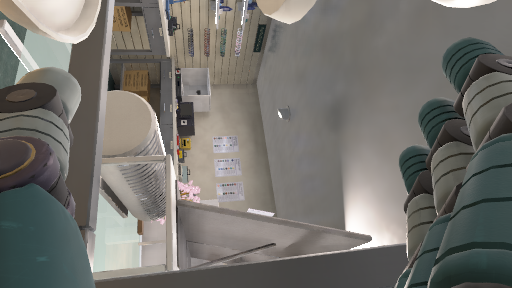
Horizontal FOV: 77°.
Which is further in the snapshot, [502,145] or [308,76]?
[308,76]

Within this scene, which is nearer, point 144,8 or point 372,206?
point 372,206

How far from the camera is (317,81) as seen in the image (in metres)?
2.641

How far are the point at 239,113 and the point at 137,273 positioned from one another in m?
4.492

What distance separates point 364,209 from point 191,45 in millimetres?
3019

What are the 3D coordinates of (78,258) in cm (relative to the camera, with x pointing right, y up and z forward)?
(-5.5, -3.6, 10.1)

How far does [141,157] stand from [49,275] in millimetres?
369

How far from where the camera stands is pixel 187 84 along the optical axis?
474.1cm

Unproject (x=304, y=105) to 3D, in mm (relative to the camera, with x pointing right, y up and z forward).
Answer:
(446, 354, 2978)

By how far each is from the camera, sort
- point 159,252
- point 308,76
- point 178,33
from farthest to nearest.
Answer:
point 178,33 > point 308,76 > point 159,252

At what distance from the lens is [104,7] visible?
0.378 m

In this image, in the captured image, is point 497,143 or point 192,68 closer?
point 497,143

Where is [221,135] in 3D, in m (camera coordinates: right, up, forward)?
(-0.493, 0.121, 4.624)

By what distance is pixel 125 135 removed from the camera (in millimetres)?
474

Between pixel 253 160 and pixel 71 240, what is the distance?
442.6cm

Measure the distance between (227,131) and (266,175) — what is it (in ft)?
2.803

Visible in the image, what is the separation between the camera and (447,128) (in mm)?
167

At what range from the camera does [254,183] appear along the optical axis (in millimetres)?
4379

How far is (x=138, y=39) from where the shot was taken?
3.972 metres

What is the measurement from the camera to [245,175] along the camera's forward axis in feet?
14.469

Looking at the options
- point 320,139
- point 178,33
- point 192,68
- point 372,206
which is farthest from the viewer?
point 192,68

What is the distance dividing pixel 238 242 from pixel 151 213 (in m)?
0.219

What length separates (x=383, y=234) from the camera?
5.931ft
